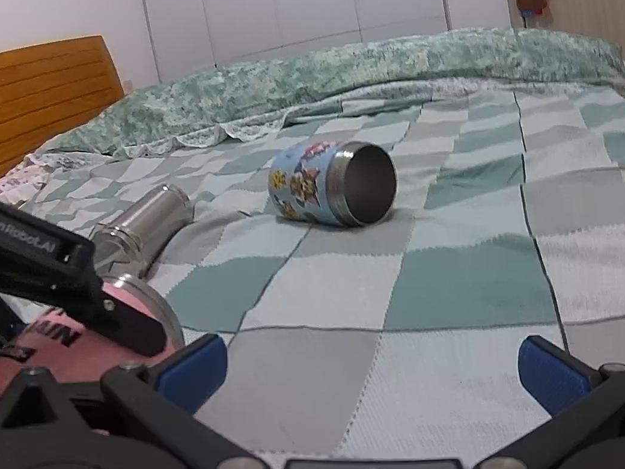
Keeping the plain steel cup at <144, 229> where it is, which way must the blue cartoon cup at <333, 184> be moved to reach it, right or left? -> Left.
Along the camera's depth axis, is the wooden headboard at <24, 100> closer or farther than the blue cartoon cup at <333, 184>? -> Farther.
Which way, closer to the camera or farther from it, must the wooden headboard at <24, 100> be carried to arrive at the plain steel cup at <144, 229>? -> Closer.
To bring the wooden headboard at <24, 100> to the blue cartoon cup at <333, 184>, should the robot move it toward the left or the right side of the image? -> Right.
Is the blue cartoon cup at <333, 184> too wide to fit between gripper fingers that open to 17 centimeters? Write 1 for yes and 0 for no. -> 0
